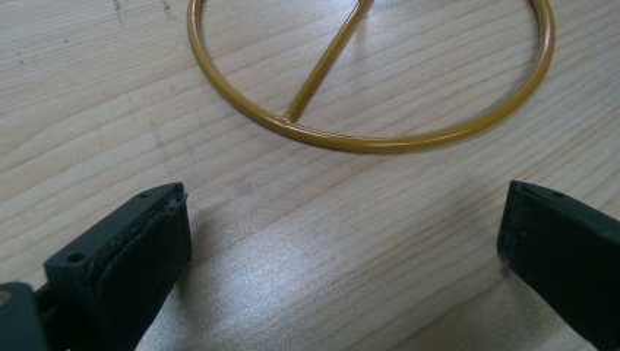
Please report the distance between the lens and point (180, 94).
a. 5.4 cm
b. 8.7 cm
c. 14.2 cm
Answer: c. 14.2 cm
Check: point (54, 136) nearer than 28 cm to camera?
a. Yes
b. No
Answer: a. Yes
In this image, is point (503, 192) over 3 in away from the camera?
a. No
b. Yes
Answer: b. Yes
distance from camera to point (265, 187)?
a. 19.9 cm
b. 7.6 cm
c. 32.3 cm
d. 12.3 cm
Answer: d. 12.3 cm
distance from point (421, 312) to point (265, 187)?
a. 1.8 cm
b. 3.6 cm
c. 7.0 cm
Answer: c. 7.0 cm
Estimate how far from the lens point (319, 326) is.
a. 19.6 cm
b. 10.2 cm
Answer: b. 10.2 cm
